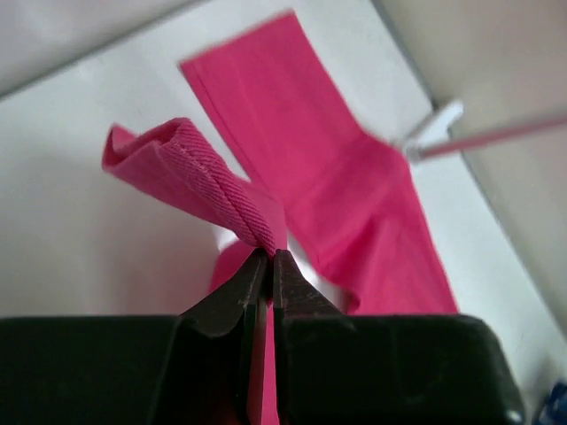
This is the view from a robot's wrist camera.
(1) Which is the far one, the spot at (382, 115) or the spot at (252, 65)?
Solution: The spot at (382, 115)
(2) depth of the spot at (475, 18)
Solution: Around 54.0 centimeters
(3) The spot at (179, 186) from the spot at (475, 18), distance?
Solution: Around 61.0 centimeters
